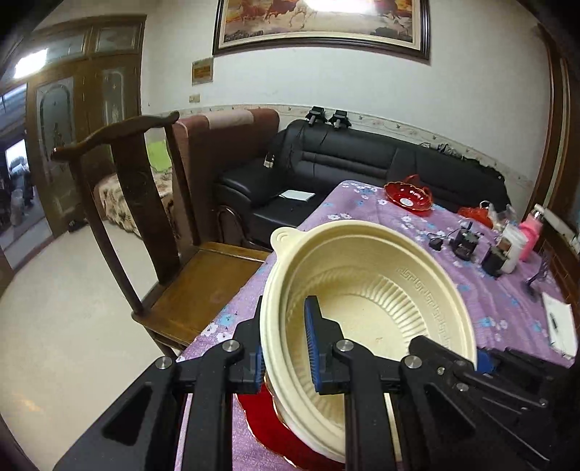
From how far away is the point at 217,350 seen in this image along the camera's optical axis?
0.074 meters

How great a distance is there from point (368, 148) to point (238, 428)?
1.542 metres

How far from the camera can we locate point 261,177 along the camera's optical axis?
53.47 inches

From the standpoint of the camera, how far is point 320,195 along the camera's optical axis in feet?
4.801

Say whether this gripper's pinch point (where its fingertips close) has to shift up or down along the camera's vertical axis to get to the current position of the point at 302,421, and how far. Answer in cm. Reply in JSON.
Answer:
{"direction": "down", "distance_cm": 2.9}

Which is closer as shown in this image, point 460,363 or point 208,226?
point 460,363

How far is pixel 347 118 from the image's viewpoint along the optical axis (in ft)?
4.778

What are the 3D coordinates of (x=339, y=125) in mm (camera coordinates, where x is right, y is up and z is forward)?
(358, 857, 1420)

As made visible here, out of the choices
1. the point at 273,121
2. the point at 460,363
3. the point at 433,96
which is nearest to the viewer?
the point at 460,363

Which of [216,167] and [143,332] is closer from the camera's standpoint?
[143,332]

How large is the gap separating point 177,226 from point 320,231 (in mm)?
1450

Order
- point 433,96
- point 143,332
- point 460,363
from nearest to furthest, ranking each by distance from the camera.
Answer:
point 460,363
point 143,332
point 433,96

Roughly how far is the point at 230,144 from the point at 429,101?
1.466m

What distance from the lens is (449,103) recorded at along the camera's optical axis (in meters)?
1.074

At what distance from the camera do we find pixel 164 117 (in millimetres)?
535

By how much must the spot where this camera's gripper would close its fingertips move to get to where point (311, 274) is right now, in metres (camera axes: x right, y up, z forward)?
(0.014, 0.017, 0.005)

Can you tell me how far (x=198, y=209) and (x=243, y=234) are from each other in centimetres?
32.5

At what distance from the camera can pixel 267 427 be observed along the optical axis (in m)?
0.133

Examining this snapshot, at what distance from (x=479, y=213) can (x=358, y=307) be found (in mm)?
1204

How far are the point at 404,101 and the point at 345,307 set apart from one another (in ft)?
5.721

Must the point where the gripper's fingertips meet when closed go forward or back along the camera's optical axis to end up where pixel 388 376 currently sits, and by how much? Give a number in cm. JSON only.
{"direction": "back", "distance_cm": 6.7}

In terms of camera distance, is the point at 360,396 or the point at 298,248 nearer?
the point at 360,396

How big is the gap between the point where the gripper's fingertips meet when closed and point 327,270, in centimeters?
3.4

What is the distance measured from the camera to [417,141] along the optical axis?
4.415 ft

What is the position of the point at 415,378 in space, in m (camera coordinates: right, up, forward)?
(0.043, -0.046, 0.057)

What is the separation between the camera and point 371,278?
6.27 inches

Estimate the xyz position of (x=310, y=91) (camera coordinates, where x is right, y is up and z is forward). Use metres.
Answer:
(0.171, 1.217, 1.474)
